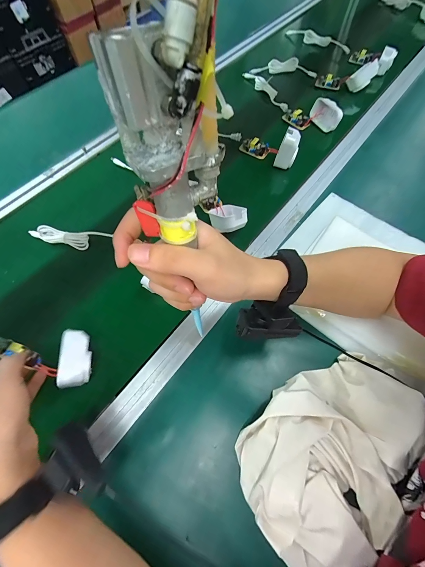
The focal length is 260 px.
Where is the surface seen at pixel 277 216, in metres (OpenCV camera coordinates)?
(0.121, -0.125, 0.477)

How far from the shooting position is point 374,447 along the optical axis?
0.28m

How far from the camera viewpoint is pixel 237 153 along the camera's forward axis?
0.57 metres

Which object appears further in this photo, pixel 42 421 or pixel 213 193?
pixel 42 421

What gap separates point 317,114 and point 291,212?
0.921 feet

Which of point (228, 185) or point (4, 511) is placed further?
point (228, 185)

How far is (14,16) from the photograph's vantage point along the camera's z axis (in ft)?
5.80

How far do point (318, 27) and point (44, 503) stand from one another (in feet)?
7.01

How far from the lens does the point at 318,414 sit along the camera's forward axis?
28.1 centimetres

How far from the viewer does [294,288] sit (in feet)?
0.81

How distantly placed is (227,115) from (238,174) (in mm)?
526

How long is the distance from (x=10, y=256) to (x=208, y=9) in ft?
1.66

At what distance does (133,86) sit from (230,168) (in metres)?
0.56

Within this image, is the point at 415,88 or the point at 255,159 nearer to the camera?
the point at 255,159

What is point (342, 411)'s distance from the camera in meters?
0.31

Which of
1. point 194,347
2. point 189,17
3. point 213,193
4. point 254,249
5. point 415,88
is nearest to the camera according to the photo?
point 189,17

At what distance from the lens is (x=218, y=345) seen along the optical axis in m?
0.39

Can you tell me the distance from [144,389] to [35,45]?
2780 millimetres

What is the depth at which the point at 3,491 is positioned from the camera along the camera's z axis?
20.9cm

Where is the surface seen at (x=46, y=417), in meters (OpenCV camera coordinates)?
(-0.247, 0.198, 0.380)

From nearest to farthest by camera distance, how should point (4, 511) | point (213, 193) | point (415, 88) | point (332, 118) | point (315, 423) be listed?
point (213, 193), point (4, 511), point (315, 423), point (332, 118), point (415, 88)

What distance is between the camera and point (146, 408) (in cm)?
32.9

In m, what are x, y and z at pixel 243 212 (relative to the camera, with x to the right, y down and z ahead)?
(0.050, -0.113, 0.411)
